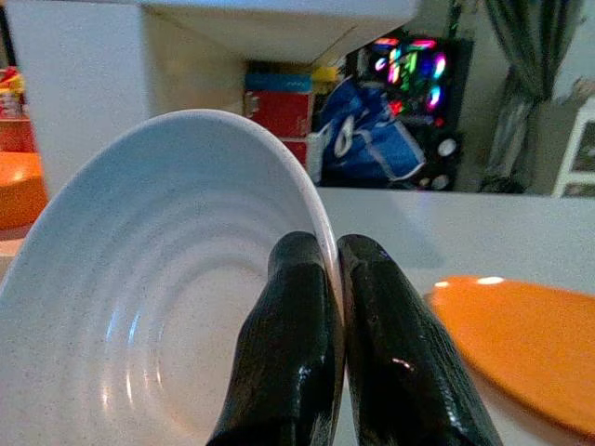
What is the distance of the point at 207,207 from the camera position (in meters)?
0.156

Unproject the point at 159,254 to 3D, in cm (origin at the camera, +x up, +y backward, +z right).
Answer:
(-1.5, -16.6, -6.1)

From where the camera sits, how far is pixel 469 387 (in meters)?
0.061

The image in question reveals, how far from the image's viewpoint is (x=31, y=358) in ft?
0.492

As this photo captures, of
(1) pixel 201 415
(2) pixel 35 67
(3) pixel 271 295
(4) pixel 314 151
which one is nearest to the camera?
(3) pixel 271 295

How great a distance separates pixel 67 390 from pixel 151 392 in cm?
3.3

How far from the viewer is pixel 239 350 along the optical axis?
0.063 meters

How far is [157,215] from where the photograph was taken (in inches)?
6.38

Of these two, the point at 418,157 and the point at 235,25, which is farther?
the point at 418,157

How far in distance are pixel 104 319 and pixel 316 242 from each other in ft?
0.400

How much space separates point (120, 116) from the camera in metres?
0.268

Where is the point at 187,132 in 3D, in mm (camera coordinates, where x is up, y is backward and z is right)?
(31, -134, -39)

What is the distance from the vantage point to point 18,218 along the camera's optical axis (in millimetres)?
334

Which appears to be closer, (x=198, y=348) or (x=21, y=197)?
(x=198, y=348)

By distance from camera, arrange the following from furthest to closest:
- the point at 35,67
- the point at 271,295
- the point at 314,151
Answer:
the point at 314,151
the point at 35,67
the point at 271,295

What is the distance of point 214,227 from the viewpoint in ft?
0.517

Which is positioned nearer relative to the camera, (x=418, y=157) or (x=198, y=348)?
(x=198, y=348)

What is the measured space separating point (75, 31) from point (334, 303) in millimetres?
273

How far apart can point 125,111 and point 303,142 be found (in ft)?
1.911

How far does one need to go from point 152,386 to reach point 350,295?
0.396 feet

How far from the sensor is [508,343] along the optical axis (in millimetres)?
340

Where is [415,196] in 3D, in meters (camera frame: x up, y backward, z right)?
(0.049, -0.799, 0.251)

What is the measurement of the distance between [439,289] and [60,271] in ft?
1.201
